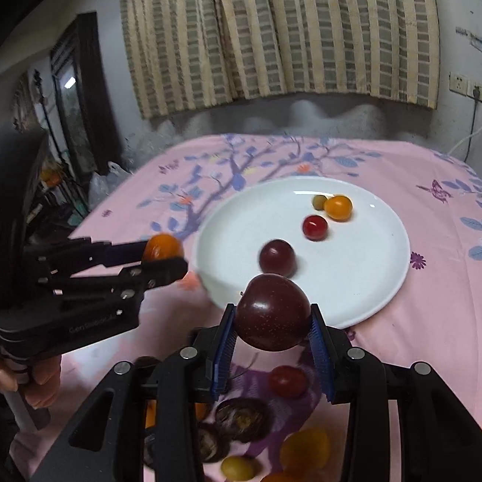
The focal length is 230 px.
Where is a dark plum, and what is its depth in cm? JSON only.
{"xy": [272, 312], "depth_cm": 10.1}
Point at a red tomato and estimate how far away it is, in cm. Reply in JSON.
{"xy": [287, 381], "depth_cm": 16.2}
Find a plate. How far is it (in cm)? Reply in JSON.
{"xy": [365, 267], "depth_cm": 24.8}
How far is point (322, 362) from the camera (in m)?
0.082
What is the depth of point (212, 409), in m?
0.166
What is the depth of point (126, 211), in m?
0.414
